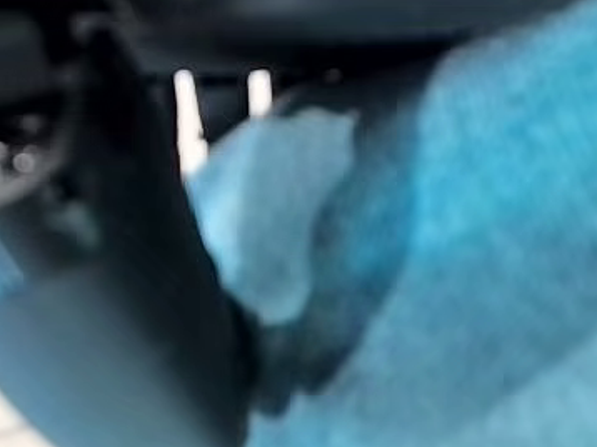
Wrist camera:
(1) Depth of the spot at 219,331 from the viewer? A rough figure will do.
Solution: I'd estimate 3in.
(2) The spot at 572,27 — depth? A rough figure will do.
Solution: It's about 3in away.
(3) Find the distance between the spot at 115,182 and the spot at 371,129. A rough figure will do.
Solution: It's about 2in.
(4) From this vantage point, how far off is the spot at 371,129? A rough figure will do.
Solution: The depth is 3in.
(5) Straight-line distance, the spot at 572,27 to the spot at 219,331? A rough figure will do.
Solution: About 3in apart.
